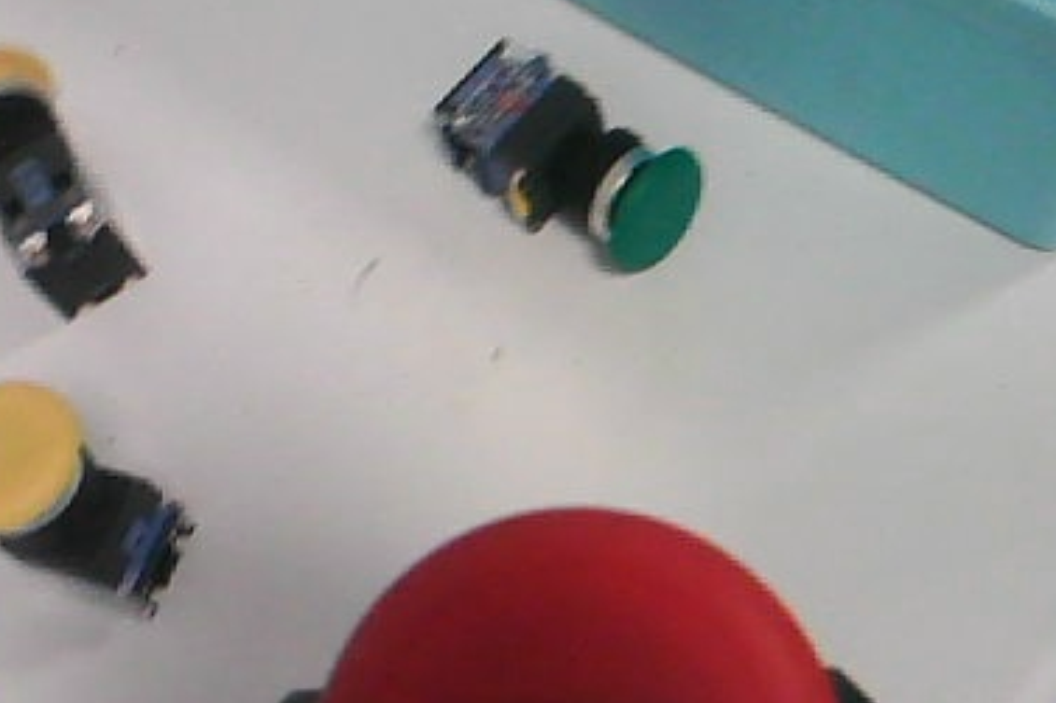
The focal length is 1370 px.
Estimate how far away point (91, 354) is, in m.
0.418
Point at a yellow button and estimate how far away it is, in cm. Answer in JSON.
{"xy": [7, 455], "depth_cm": 32.3}
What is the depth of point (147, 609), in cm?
37.8
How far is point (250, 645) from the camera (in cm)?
37.4
